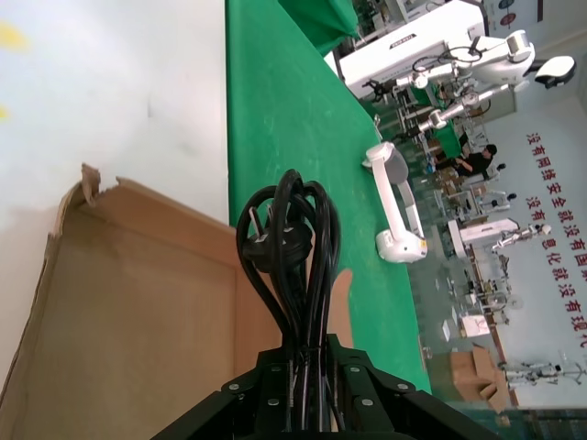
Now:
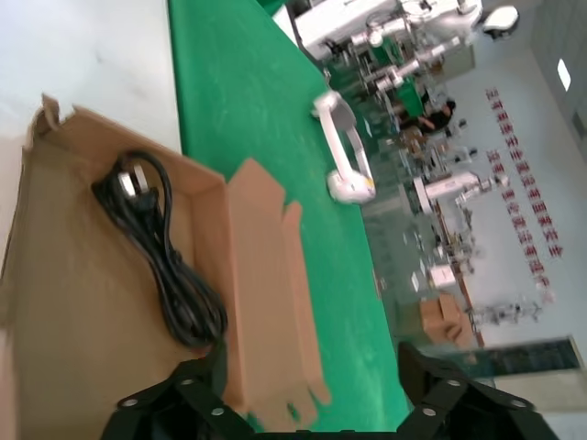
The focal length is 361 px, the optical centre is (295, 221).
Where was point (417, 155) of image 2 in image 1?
[452, 196]
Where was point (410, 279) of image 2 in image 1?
[441, 327]
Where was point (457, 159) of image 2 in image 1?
[494, 203]
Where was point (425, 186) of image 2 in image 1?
[460, 229]
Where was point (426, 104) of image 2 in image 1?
[465, 145]
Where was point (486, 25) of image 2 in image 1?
[540, 73]
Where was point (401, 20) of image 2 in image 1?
[449, 65]
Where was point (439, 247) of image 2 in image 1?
[472, 295]
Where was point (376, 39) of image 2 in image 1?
[422, 83]
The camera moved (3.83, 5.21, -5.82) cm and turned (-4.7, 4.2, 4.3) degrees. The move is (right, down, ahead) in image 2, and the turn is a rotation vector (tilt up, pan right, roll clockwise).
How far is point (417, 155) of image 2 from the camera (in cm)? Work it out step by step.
In image 1: (452, 196)
Lens distortion: small
With the camera's turn undone = (452, 196) rotated by (4.7, -4.2, -4.3) degrees = (420, 157)
Shift in x = 420 − 417 = 3 px, too small to triangulate
Estimated depth ≈ 708.4 cm
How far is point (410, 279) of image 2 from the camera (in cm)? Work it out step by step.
In image 1: (441, 327)
Lens distortion: small
With the camera's turn undone = (441, 327) rotated by (4.7, -4.2, -4.3) degrees = (415, 284)
Shift in x = 415 − 410 = 5 px, too small to triangulate
Estimated depth ≈ 437.8 cm
